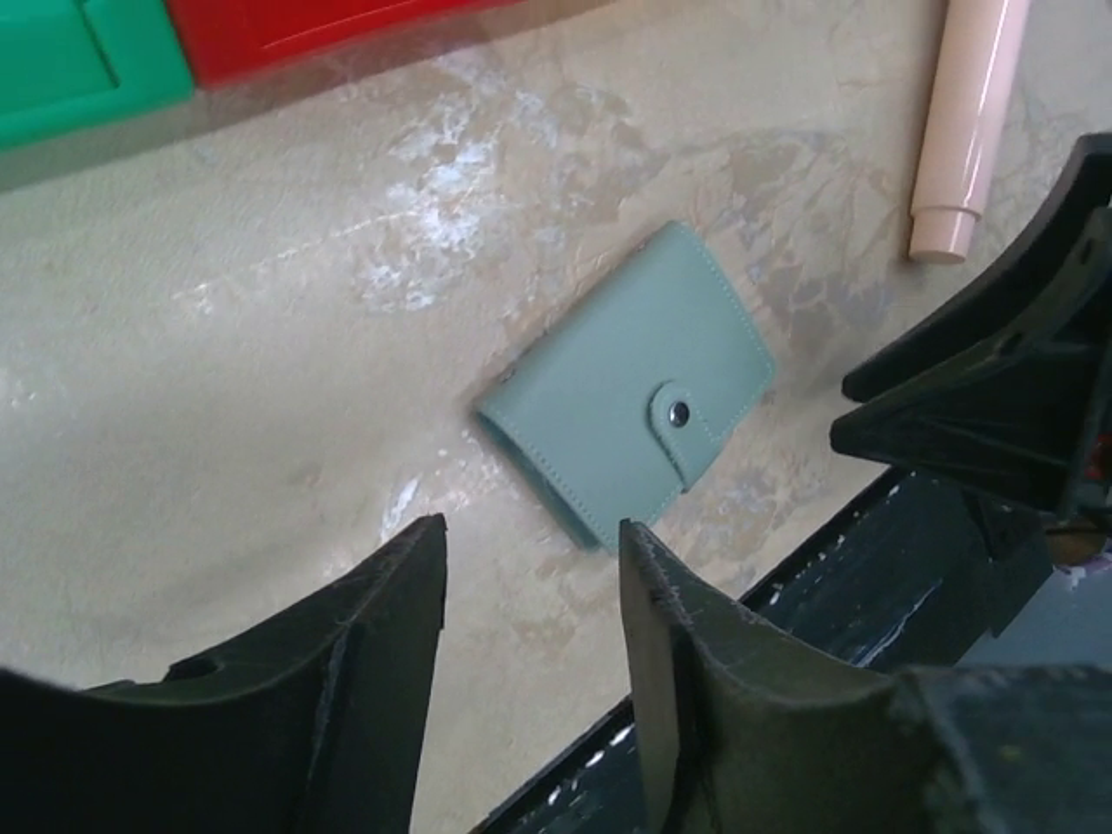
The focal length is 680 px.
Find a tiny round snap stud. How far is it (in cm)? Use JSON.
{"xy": [678, 416], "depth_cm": 24.8}
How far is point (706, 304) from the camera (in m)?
0.26
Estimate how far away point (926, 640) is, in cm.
35.0
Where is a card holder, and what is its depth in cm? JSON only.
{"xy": [615, 412], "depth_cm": 23.9}
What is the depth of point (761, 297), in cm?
29.0
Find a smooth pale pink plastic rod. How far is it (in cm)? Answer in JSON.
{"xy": [982, 39], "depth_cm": 30.6}
